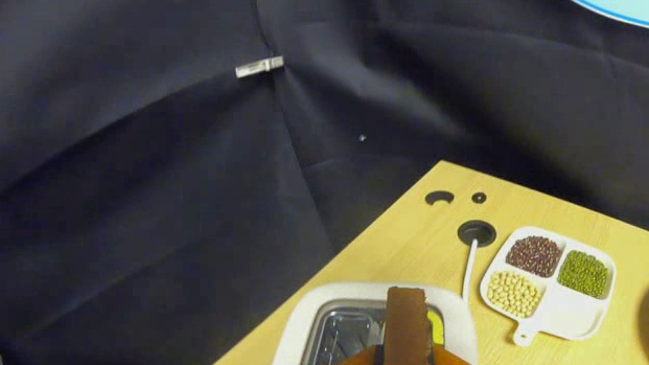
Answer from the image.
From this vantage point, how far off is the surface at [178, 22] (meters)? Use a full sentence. In camera coordinates, the surface at [178, 22] has a depth of 0.478 meters.
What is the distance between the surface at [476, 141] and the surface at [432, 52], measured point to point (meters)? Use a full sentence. The distance separating the surface at [476, 141] and the surface at [432, 52] is roughly 0.189 meters.
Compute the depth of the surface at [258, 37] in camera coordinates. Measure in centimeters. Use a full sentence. The estimated depth of the surface at [258, 37] from the camera is 59.3 centimeters.
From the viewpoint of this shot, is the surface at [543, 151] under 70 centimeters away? yep
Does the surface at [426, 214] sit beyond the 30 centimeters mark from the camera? yep
